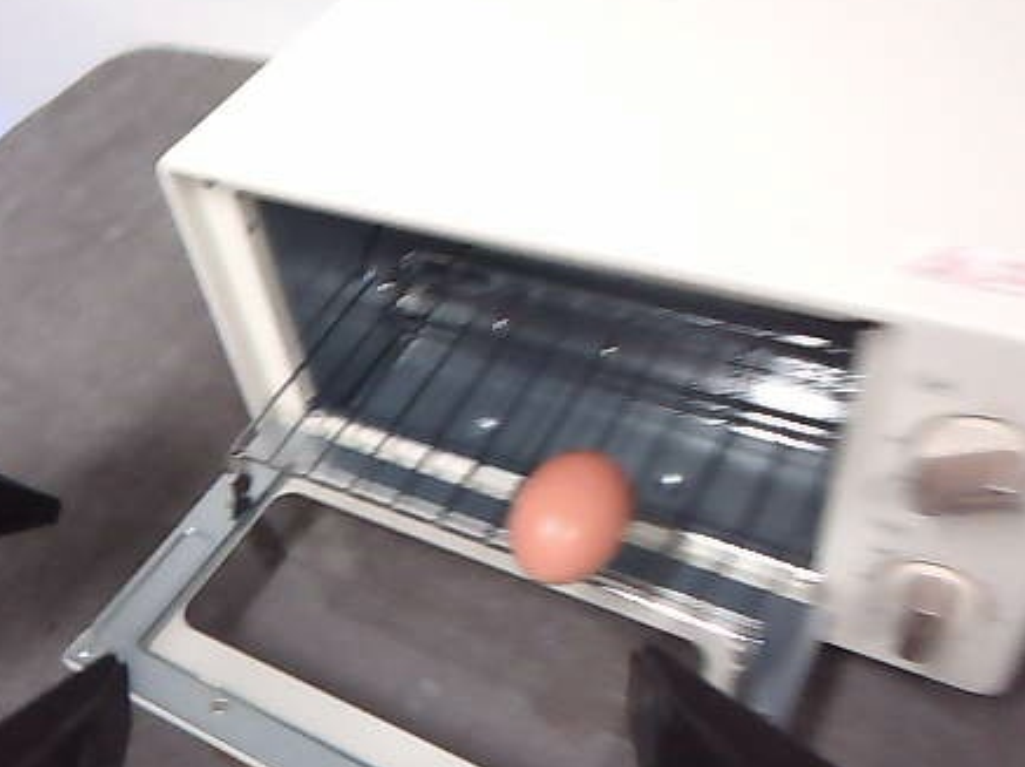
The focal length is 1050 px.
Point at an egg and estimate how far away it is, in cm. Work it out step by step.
Position in the image: (575, 503)
Edge pixels: (569, 453), (569, 580)
Apparent size = 580 − 453 = 127 px
Actual size ≈ 5.3 cm
Distance = focal length × actual size / apparent size = 1050 × 5.3 / 127 = 43.8 cm
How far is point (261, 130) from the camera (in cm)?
44.3
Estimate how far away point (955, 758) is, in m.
0.420
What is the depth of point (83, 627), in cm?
54.3
